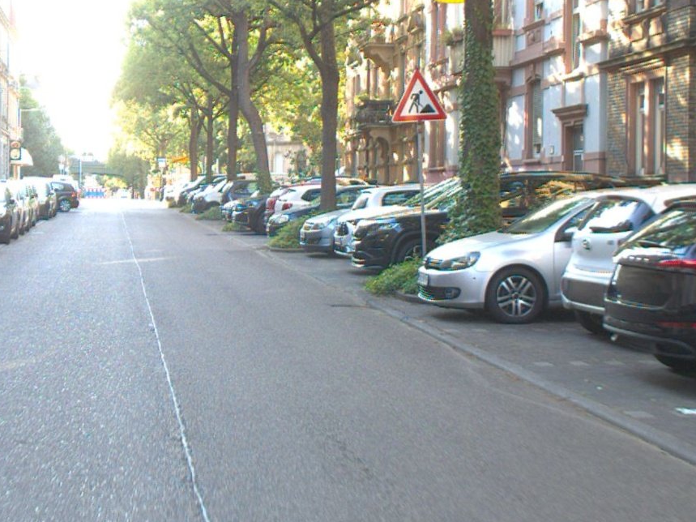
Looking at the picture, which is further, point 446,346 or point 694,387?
point 446,346

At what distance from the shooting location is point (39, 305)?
50.9ft

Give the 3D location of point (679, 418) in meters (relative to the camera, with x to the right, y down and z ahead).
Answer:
(2.18, 0.99, 9.08)

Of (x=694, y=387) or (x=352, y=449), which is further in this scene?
(x=694, y=387)

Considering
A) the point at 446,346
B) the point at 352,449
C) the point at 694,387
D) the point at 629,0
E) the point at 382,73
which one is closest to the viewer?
the point at 352,449

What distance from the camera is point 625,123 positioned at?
3117 cm

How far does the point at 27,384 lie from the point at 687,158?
20.9 meters

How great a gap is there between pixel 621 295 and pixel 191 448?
16.2 feet

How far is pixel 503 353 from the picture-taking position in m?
12.3

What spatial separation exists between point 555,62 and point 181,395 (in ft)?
92.1

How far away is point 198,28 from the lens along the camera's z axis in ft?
173

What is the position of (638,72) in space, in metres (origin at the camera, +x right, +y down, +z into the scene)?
(6.53, -4.07, 30.30)

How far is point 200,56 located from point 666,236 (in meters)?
54.4

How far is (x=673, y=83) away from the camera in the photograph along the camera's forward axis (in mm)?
28432

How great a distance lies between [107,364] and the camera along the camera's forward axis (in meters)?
10.6

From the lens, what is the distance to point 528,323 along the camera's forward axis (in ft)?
48.8

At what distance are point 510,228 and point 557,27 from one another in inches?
807

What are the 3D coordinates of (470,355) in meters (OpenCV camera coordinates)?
(1.11, 0.82, 12.33)

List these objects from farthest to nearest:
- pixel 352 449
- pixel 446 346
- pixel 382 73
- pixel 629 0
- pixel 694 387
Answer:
pixel 382 73
pixel 629 0
pixel 446 346
pixel 694 387
pixel 352 449

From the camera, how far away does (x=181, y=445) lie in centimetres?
734

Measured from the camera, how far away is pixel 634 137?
31.0m

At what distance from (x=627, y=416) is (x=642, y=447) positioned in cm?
97

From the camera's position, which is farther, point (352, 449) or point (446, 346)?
point (446, 346)
